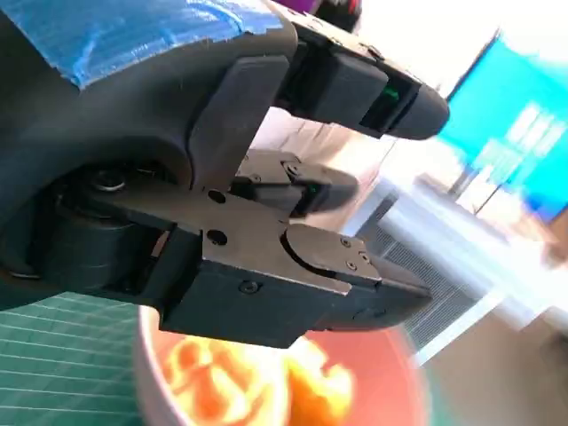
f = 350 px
estimated 3D distance, the spot at pixel x=129, y=280 to the spot at pixel x=107, y=366 ... 20.6 cm.
Euclidean the spot at pixel x=128, y=290–the spot at pixel x=136, y=246 ... 1.1 cm.
the spot at pixel x=98, y=380 distance to camera ... 22.2 cm.
